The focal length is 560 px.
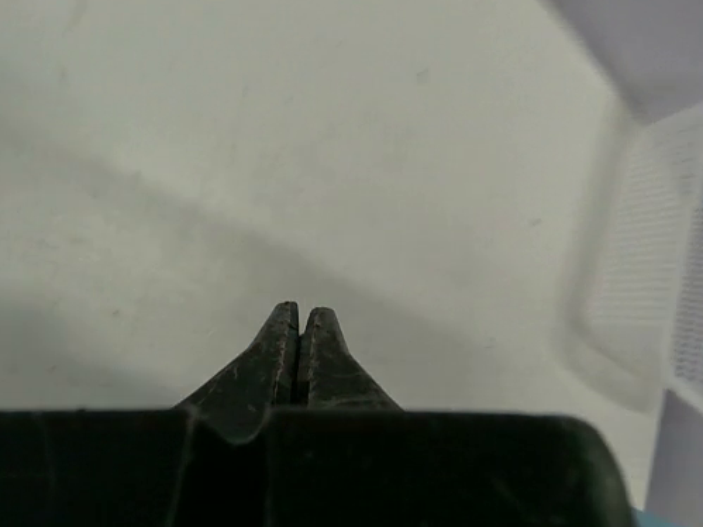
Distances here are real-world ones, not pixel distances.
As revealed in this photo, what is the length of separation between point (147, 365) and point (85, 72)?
174 millimetres

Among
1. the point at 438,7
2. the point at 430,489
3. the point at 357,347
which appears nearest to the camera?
the point at 430,489

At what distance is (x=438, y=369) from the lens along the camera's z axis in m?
0.496

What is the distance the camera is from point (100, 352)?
313mm

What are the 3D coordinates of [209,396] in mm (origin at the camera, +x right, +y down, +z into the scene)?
(-22, 21, 85)

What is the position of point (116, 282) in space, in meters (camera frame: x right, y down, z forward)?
(-0.138, 0.011, 0.318)

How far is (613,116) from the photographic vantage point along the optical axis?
0.691 metres

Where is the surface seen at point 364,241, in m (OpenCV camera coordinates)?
(0.009, -0.017, 0.439)

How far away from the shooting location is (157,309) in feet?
1.094

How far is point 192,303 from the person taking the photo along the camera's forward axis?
0.348 metres

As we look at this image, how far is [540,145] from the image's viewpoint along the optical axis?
1.941 feet

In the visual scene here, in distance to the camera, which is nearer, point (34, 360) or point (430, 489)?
point (430, 489)

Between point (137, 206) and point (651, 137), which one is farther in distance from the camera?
point (651, 137)

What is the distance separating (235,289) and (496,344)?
0.955ft

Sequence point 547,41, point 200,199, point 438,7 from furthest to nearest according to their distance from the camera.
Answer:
point 547,41 > point 438,7 > point 200,199

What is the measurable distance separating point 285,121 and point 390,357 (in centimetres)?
20.7

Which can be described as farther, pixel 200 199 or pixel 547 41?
pixel 547 41

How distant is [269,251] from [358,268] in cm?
8.2

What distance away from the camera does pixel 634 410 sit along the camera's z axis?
74.1 centimetres

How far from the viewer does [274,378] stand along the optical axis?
0.093 metres

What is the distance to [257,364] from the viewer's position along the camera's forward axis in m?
0.100

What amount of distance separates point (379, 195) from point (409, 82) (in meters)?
0.103

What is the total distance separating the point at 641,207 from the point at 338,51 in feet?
1.364
